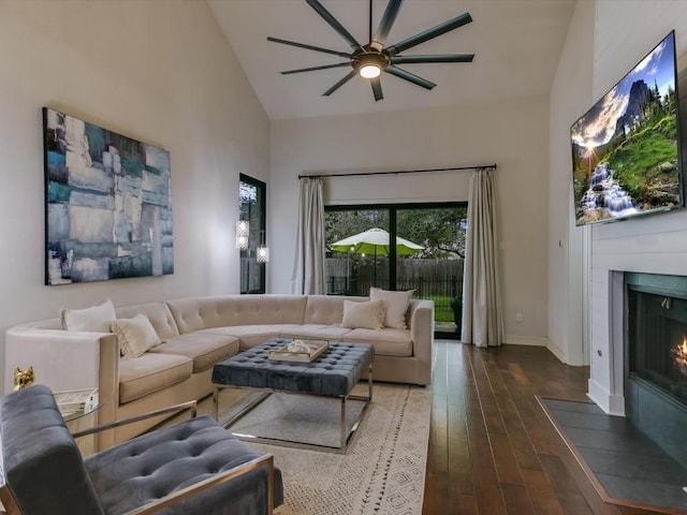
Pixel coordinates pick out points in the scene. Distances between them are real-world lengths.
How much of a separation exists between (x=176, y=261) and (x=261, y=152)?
2.61 metres

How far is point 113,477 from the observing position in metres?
1.42

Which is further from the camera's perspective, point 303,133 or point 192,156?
point 303,133

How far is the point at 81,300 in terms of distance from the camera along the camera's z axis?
3.13 meters

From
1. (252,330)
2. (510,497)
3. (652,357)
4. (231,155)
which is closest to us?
(510,497)

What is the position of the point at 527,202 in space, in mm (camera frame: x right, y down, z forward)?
(2596, -780, 5395)

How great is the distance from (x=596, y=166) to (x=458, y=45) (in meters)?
2.73

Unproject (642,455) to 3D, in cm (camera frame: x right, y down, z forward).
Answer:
(185, 122, 236)

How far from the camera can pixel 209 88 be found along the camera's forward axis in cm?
483

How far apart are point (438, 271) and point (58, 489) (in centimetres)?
536

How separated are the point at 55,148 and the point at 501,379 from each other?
441 cm

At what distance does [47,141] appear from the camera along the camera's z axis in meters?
2.81

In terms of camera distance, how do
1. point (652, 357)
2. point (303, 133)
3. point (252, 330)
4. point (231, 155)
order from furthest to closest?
point (303, 133)
point (231, 155)
point (252, 330)
point (652, 357)

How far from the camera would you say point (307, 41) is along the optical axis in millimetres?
5066

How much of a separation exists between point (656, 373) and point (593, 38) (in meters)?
3.22

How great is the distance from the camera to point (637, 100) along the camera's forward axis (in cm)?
239

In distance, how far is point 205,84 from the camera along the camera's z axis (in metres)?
4.74

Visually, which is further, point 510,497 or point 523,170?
point 523,170

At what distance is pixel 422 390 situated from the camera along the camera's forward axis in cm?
357

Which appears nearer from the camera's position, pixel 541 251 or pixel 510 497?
pixel 510 497

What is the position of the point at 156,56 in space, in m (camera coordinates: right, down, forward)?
(-1.92, -2.06, 3.92)

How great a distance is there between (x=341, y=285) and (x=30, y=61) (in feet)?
14.8

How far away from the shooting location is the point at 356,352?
10.1 ft
